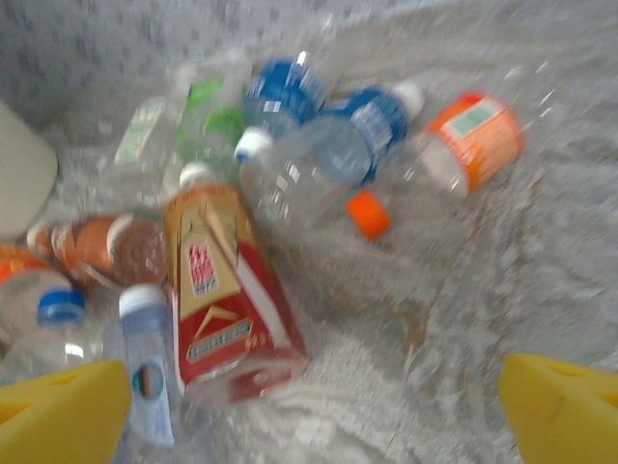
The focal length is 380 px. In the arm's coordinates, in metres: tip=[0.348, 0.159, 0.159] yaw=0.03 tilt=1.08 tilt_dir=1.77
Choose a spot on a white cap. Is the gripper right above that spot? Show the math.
White cap: pixel (254, 140)
Spot straight below the gripper: (395, 438)
Error right in the picture ~ -0.076 m
Error up in the picture ~ 0.211 m
Picture right, in the arm's axes = (cos(yaw), sin(yaw)) = (cos(0.03), sin(0.03)) = (1.000, 0.030)
Picture up, in the arm's axes = (-sin(yaw), cos(yaw)) = (-0.030, 1.000)
Move = error right * picture right + error up * picture up = -0.076 * (1.000, 0.030) + 0.211 * (-0.030, 1.000) = (-0.082, 0.209) m
Target = tip + move = (0.348, 0.159) + (-0.082, 0.209) = (0.266, 0.368) m
Distance to move = sqrt((-0.082)**2 + 0.209**2) = 0.225 m
Lined up (within 0.02 m)? 0.225 >= 0.02, so no
